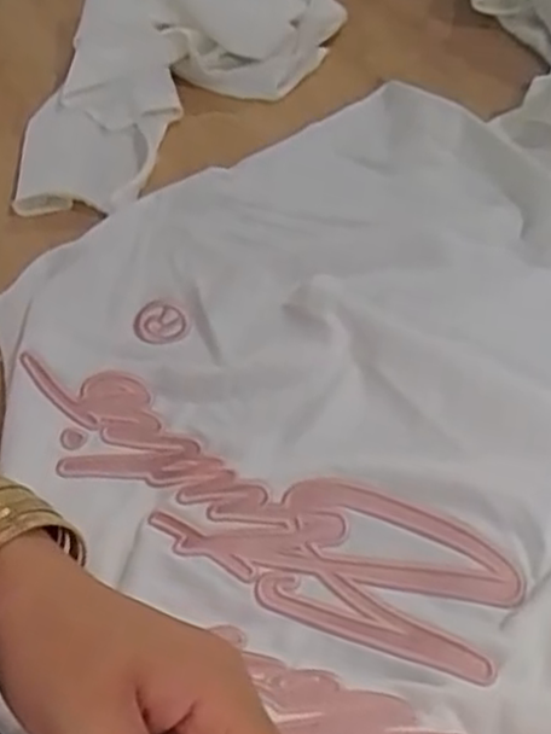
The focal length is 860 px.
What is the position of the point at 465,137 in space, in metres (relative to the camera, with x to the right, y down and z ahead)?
(0.136, -0.165, 0.619)

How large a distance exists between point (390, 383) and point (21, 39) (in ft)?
1.589

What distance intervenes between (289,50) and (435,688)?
0.496 m

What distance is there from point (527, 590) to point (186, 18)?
1.637ft

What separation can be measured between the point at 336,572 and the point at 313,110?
400 mm

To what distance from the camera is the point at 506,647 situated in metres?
0.424

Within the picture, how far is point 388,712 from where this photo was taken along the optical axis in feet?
1.279

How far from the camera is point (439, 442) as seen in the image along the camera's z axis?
0.488 m

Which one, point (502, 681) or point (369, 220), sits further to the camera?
point (369, 220)

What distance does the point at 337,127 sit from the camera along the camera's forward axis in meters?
0.664

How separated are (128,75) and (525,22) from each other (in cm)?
33.8

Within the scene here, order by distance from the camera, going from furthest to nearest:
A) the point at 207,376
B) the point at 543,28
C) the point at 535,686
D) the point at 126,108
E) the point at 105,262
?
1. the point at 543,28
2. the point at 126,108
3. the point at 105,262
4. the point at 207,376
5. the point at 535,686

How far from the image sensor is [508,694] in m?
0.408

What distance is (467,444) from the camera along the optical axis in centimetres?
48.6

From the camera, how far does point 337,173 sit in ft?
2.073

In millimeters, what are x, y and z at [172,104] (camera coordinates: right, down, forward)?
(-81, -207, 664)

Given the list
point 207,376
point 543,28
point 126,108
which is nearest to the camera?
point 207,376

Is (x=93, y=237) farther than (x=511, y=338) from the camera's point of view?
Yes

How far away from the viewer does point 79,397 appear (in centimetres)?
49.7

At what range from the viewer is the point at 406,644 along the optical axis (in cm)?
42.5

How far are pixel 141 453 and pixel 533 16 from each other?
1.659 feet

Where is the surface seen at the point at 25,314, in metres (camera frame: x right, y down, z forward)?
(-0.158, -0.033, 0.536)

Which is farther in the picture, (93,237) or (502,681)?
(93,237)
